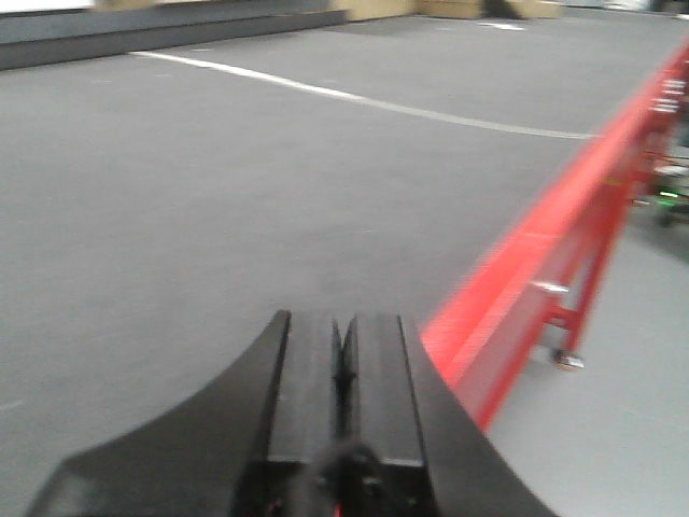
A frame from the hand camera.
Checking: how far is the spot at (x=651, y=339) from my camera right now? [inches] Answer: 58 in
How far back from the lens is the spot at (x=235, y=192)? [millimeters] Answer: 498 mm
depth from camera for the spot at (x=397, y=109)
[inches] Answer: 31 in
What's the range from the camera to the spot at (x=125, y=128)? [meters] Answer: 0.69 m
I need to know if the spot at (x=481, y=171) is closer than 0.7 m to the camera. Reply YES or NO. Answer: YES
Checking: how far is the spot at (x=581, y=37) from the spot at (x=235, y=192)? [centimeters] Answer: 129 cm
